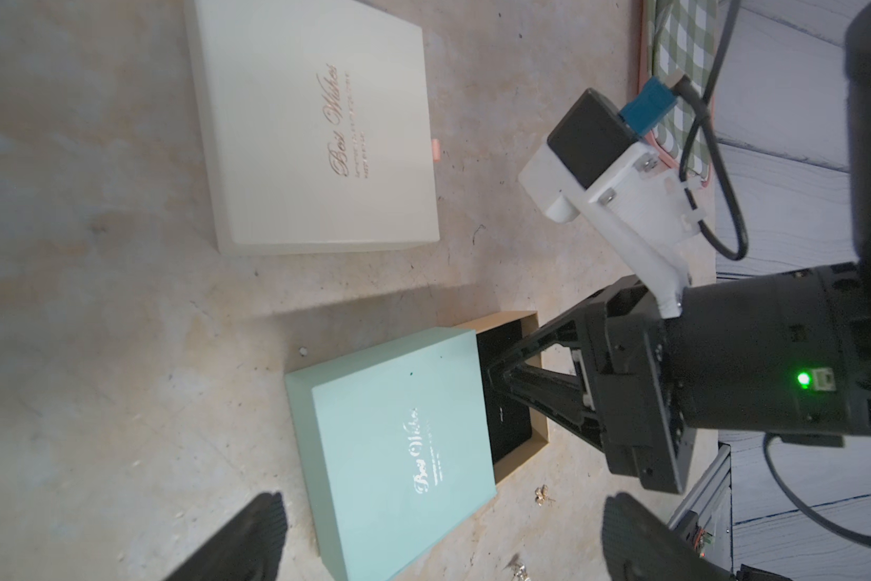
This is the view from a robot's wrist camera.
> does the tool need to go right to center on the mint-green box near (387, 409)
no
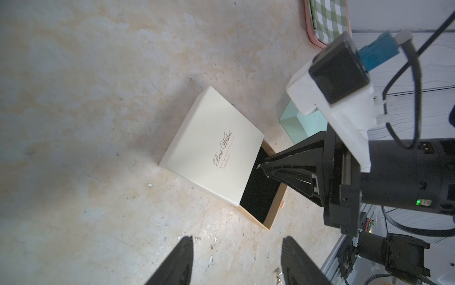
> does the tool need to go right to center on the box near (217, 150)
no
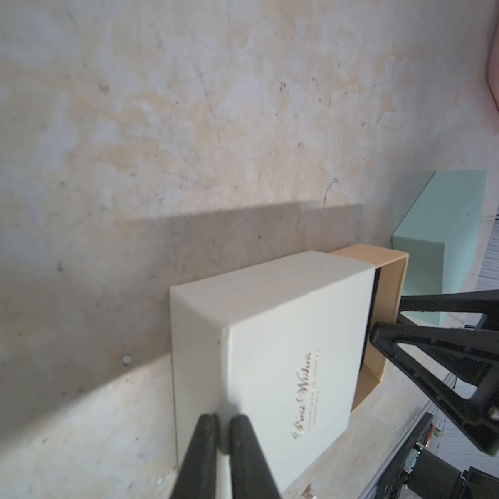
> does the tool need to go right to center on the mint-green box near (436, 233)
yes
